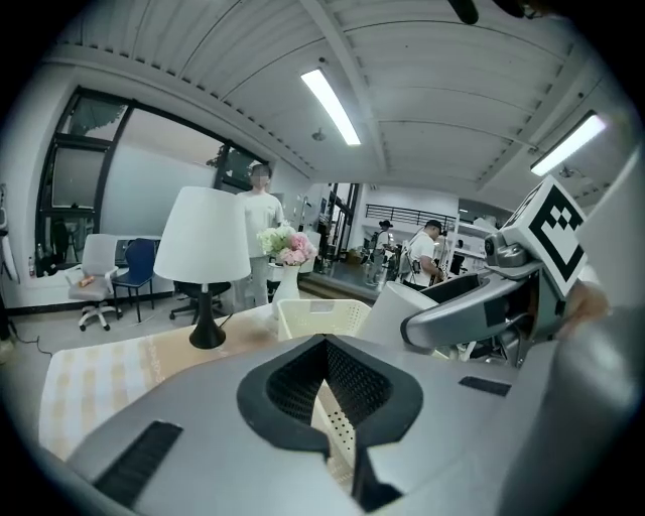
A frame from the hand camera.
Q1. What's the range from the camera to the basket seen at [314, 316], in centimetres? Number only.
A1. 39.5

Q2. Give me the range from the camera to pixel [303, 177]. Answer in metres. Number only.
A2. 3.419

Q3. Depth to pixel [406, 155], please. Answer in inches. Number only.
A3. 84.5

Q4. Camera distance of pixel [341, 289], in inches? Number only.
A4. 122.6

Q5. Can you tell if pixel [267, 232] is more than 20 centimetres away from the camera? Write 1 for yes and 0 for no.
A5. 1

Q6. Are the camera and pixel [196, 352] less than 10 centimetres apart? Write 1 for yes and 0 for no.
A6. 0

